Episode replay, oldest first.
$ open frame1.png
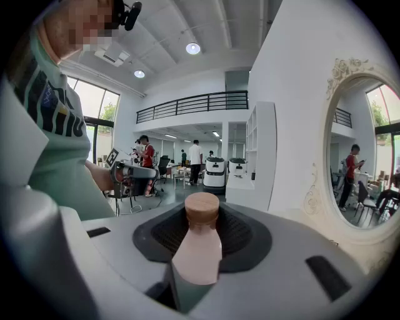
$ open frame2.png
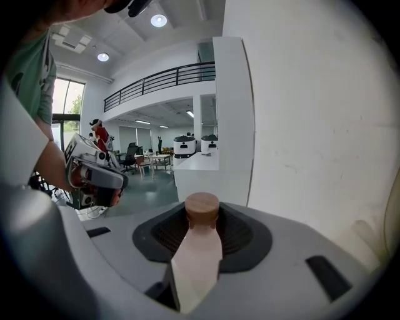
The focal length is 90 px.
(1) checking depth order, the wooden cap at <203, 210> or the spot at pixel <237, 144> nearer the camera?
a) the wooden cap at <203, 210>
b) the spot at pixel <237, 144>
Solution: a) the wooden cap at <203, 210>
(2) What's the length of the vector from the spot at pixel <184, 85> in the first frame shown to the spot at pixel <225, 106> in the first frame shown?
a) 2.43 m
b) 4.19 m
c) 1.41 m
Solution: a) 2.43 m
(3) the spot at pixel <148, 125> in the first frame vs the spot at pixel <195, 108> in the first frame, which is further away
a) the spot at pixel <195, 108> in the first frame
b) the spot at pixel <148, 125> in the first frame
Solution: b) the spot at pixel <148, 125> in the first frame
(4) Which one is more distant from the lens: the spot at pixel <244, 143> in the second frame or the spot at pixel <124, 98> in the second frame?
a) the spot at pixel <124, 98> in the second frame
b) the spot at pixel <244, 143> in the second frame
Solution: a) the spot at pixel <124, 98> in the second frame
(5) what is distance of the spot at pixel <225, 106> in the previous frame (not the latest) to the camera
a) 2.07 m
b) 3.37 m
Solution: b) 3.37 m
